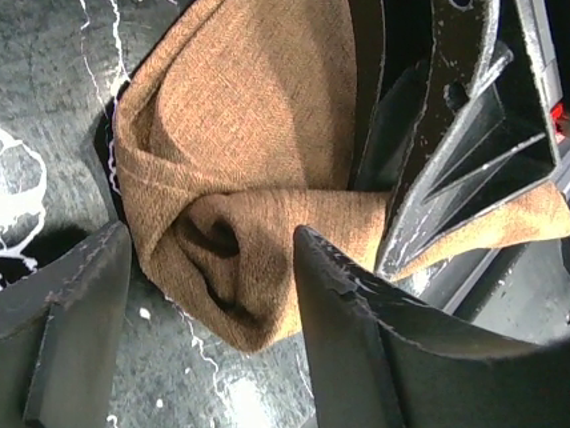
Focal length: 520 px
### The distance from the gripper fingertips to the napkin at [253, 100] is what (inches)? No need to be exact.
Something like 3 in.

